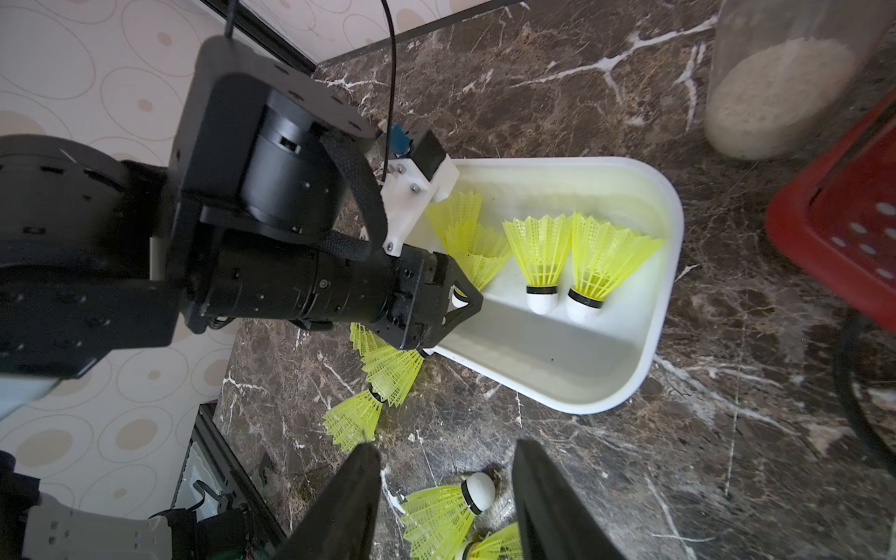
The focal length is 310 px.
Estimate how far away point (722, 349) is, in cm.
21.3
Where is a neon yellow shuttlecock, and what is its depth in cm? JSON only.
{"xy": [539, 240], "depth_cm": 25.6}
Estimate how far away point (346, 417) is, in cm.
34.7
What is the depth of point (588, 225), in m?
0.22
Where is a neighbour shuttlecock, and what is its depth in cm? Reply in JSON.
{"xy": [393, 366], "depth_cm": 32.6}
